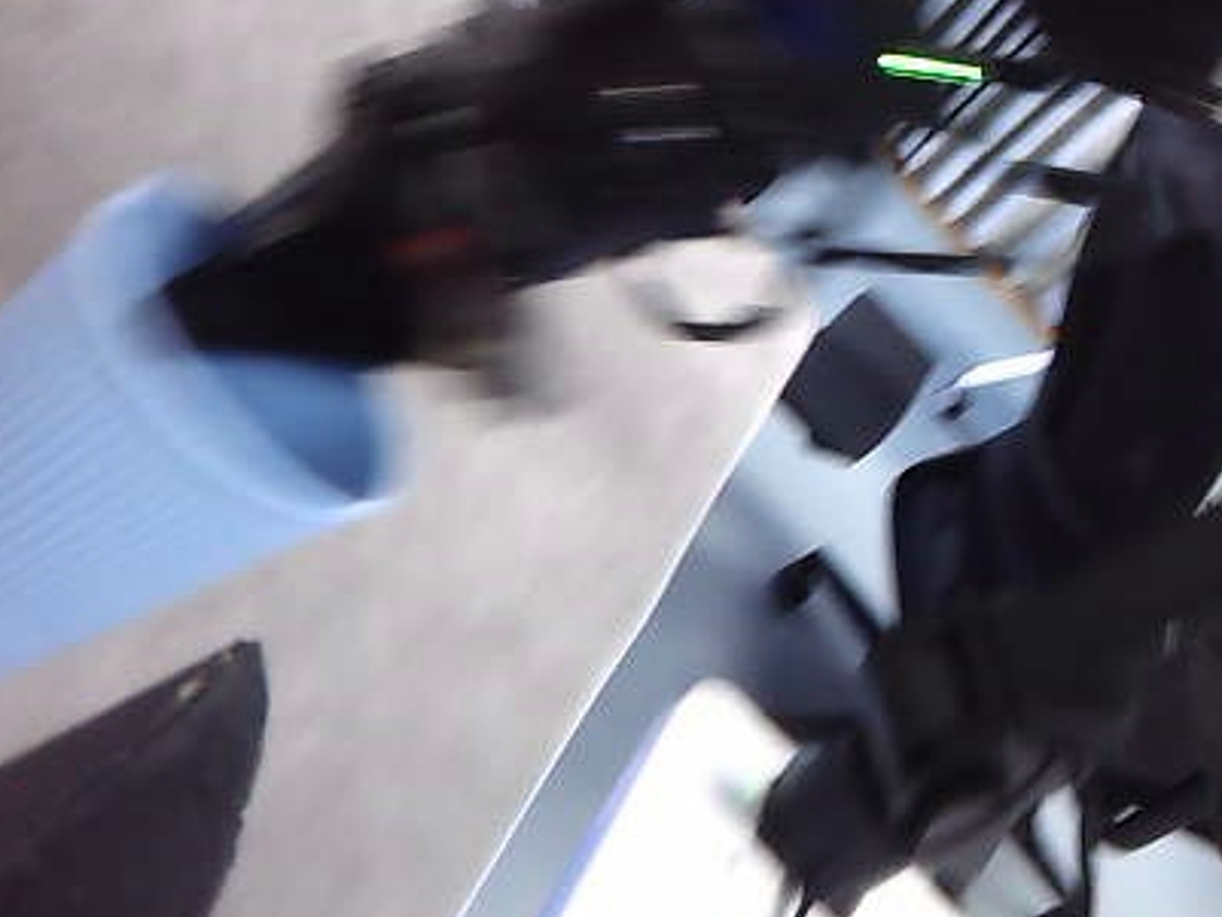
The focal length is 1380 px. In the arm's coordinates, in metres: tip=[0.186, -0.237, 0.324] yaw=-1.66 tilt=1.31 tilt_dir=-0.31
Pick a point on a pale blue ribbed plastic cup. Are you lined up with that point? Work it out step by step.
Pale blue ribbed plastic cup: at (89, 467)
Spot straight below the gripper: below the image
Gap right in the image ≈ -0.048 m
Gap up in the image ≈ 0.126 m
Image right, in the arm's axes = (cos(yaw), sin(yaw)) = (cos(-1.66), sin(-1.66)) = (-0.089, -0.996)
Image up, in the arm's axes = (-sin(yaw), cos(yaw)) = (0.996, -0.089)
Move = gap right × image right + gap up × image up = -0.048 × (-0.089, -0.996) + 0.126 × (0.996, -0.089) = (0.130, 0.037) m
Goal = tip + move = (0.186, -0.237) + (0.130, 0.037) = (0.316, -0.200) m
Distance to move = √(0.130² + 0.037²) = 0.135 m
Lined up (within 0.02 m)? 0.135 ≥ 0.02, so no
